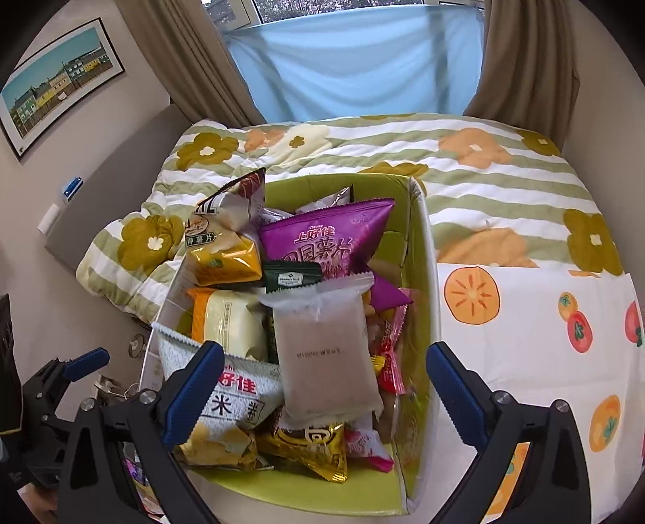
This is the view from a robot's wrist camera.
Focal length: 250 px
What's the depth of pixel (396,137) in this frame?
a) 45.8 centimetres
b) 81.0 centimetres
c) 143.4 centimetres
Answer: b) 81.0 centimetres
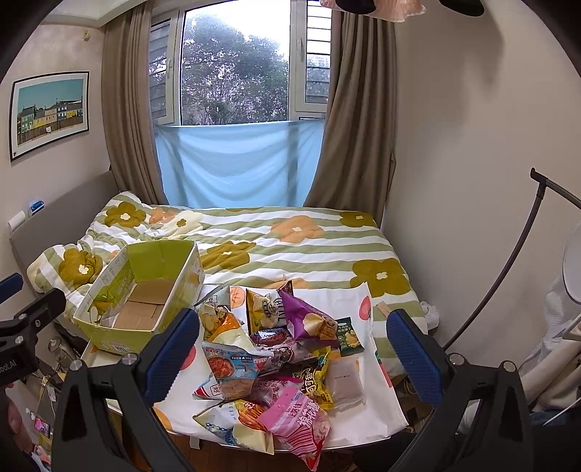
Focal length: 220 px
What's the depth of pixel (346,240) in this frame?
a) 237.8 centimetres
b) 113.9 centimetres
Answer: b) 113.9 centimetres
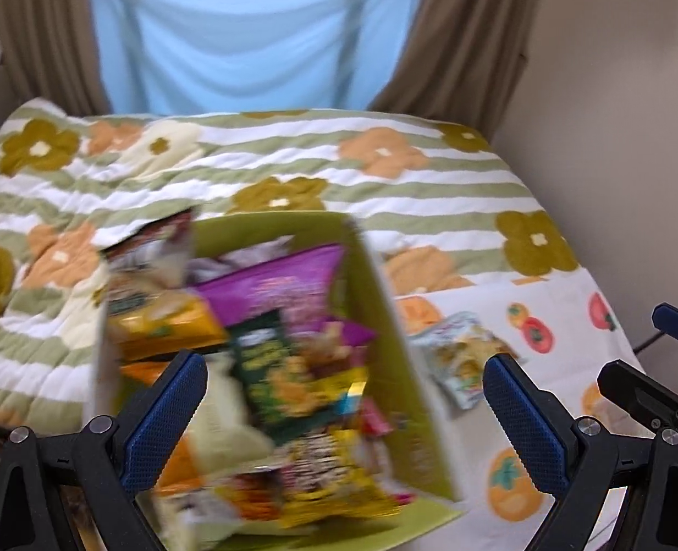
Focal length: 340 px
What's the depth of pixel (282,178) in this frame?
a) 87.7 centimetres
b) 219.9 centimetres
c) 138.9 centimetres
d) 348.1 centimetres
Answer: a) 87.7 centimetres
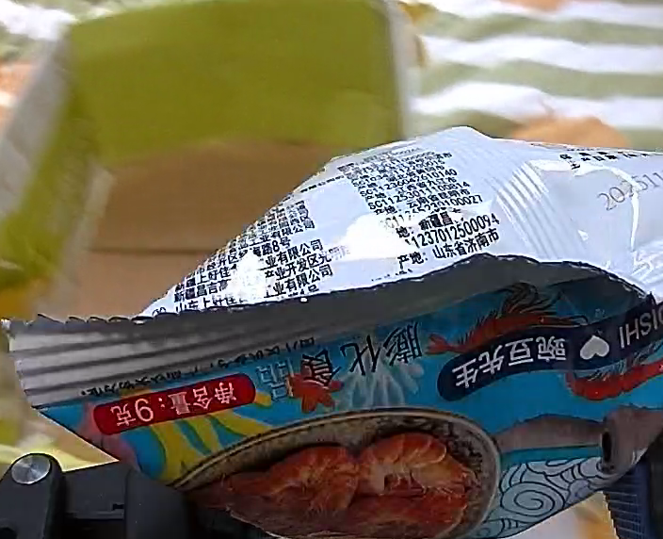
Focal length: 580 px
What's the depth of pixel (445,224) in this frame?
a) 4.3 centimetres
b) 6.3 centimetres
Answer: b) 6.3 centimetres
